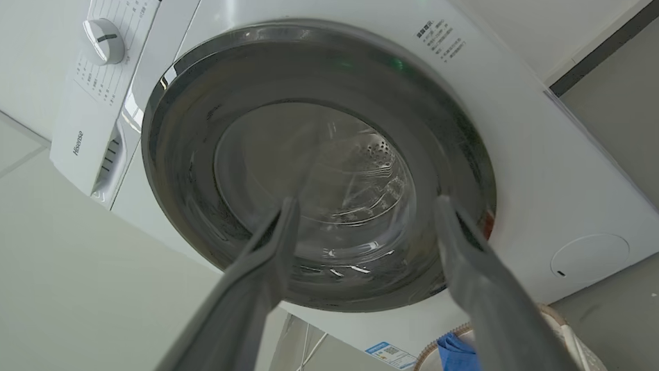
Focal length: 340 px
Depth of the point at (57, 278) minus depth of the point at (653, 149)? Answer in centimeters. Round it. Just the number.

52

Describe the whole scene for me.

A white front-loading washing machine with a round, dark-rimmed glass door appears tilted in the view. Two grey gripper fingers reach in from the bottom edge. Near the bottom right there is part of a container with a light brown rim and something blue in it.

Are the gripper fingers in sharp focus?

No, the gripper fingers look soft and blurry.

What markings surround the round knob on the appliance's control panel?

Small lines of printed text are arranged around the knob.

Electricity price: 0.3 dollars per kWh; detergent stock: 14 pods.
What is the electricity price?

0.3 dollars per kWh

